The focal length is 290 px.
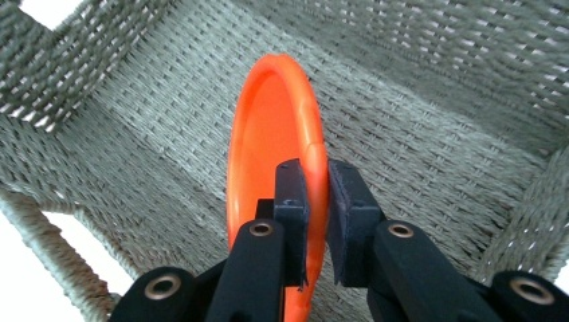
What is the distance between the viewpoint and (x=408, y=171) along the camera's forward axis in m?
0.225

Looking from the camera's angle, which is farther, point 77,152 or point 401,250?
point 77,152

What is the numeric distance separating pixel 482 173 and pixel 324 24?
0.186 m

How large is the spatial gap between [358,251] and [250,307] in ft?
0.118

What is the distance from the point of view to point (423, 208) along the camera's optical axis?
0.707ft

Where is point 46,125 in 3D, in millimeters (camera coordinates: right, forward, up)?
(-235, 286, 35)

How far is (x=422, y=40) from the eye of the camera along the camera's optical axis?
226 millimetres

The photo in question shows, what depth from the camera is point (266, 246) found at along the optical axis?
0.209 feet

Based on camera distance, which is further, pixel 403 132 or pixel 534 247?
pixel 403 132

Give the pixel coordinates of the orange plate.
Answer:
(269, 126)

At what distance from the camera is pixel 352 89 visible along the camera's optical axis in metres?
0.253

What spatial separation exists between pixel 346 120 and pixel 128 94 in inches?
8.81

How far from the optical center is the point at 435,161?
222 mm

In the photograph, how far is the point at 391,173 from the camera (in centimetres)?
22.7

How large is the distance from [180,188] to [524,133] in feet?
0.910

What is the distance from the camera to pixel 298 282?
0.076 metres

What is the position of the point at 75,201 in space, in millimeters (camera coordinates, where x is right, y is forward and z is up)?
(-146, 203, -29)

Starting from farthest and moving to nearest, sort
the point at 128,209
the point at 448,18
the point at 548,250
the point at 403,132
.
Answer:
1. the point at 128,209
2. the point at 403,132
3. the point at 448,18
4. the point at 548,250
